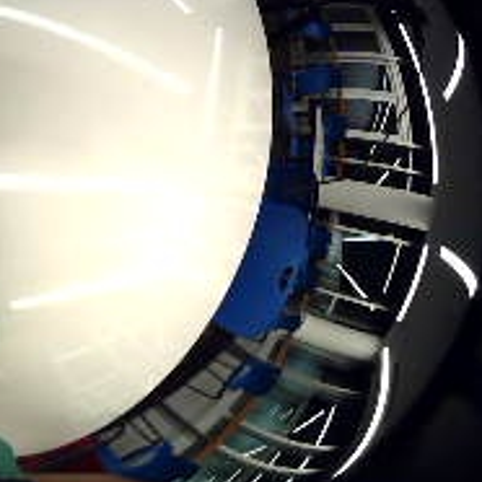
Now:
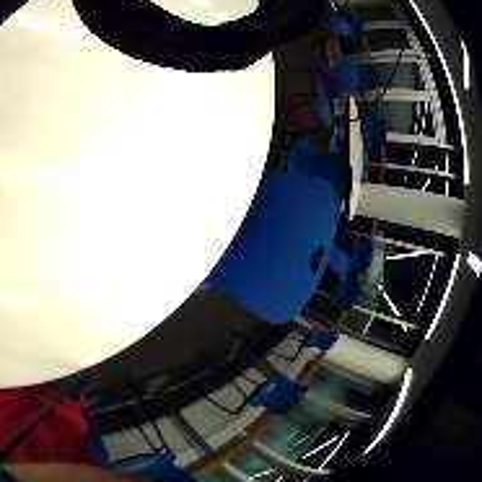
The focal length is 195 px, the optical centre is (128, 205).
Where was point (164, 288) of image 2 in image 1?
[170, 364]
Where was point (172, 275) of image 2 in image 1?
[177, 354]
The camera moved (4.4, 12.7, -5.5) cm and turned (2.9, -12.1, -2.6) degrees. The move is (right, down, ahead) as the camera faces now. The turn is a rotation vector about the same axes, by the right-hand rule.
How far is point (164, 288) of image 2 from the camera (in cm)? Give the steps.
In image 1: (170, 364)
Lens distortion: too large to triangulate
Estimated depth ≈ 25.2 cm
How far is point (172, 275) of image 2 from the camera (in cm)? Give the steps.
In image 1: (177, 354)
Lens distortion: too large to triangulate
Estimated depth ≈ 25.2 cm
